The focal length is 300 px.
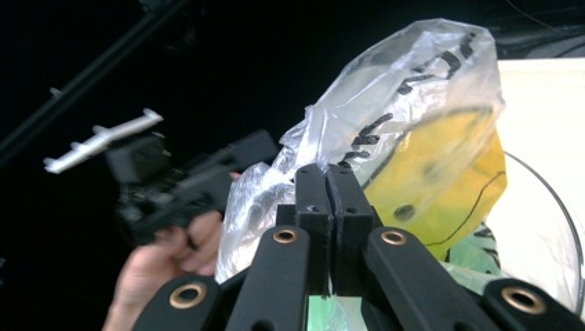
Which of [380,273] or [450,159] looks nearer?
[380,273]

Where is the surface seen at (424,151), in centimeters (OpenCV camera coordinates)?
(5.3, -0.6, 12.0)

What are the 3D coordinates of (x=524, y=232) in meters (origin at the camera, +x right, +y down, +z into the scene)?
(0.201, 0.058, 0.257)

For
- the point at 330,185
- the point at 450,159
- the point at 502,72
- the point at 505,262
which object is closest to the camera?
the point at 330,185

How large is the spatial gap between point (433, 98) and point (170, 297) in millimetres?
109

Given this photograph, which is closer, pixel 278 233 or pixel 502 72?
pixel 278 233

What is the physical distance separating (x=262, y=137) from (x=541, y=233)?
249mm

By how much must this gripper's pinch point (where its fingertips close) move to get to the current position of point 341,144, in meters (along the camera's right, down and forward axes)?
(0.011, -0.015, 0.010)

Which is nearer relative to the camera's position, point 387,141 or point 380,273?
point 380,273

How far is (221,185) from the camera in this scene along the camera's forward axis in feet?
0.665

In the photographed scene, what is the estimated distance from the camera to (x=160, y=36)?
833 millimetres

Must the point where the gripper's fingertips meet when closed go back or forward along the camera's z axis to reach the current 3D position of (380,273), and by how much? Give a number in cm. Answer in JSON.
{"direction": "back", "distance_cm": 4.9}

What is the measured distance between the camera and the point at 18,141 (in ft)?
2.817

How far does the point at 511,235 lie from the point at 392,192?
0.691ft

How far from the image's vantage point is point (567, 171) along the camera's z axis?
0.268 meters

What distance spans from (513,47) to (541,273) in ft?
4.518

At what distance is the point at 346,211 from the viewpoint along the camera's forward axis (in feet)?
0.249

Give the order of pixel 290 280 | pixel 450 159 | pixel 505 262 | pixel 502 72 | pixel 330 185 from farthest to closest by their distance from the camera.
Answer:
pixel 502 72 > pixel 505 262 > pixel 450 159 > pixel 330 185 > pixel 290 280

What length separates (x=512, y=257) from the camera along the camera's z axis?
250 millimetres

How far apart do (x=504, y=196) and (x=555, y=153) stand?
6.3cm

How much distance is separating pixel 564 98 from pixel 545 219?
0.151 meters

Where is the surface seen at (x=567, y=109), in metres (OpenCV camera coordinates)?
(0.283, -0.057, 0.306)

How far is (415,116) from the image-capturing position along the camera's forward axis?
0.114 metres

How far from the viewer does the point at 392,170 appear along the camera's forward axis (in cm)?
11.9

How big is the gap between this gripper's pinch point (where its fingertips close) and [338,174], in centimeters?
1.7

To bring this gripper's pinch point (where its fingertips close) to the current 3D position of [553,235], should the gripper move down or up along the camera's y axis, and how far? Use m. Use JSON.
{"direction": "down", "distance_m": 0.051}

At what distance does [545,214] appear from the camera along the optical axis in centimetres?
25.6
